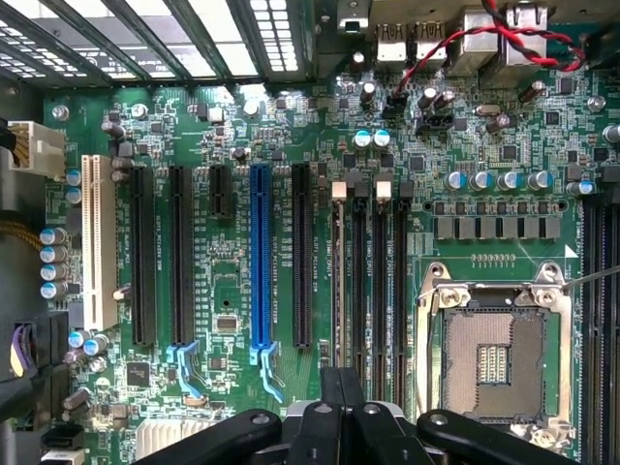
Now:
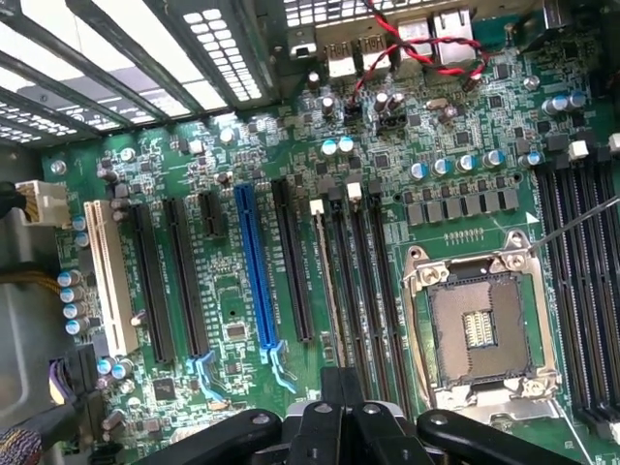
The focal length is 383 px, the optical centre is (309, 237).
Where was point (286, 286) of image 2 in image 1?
[290, 283]
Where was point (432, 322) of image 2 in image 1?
[443, 348]
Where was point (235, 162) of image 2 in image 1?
[256, 138]
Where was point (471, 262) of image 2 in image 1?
[496, 289]
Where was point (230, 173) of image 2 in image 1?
[248, 150]
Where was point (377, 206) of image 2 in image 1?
[404, 212]
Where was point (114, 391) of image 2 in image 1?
[83, 368]
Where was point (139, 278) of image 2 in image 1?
[130, 248]
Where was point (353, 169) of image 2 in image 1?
[384, 166]
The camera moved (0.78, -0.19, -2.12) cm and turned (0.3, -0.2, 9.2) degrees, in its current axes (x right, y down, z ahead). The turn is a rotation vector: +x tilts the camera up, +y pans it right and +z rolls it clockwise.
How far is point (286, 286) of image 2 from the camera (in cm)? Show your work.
In image 1: (290, 283)
Lens distortion: small
Without the rotation = (290, 283) rotated by (-0.3, 0.2, -9.2) degrees = (299, 287)
Parallax in x = 299 - 286 = 13 px
Pixels from centre = 299 - 309 = -10 px
Depth = (focal length * move right - pixels from centre * move ahead) / parallax = (383 * 0.78 - (-10) * (-2.12)) / 13 = (298.74 - 21.2) / 13 = 277.54 / 13 = 21.3 cm
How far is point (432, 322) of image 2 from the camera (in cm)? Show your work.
In image 1: (443, 348)
Lens distortion: small
Without the rotation = (443, 348) rotated by (-0.3, 0.2, -9.2) degrees = (461, 327)
Parallax in x = 461 - 432 = 29 px
Pixels from centre = 461 - 309 = 152 px
Depth = (focal length * move right - pixels from centre * move ahead) / parallax = (383 * 0.78 - 152 * (-2.12)) / 29 = (298.74 - (-322.24)) / 29 = 620.98 / 29 = 21.4 cm
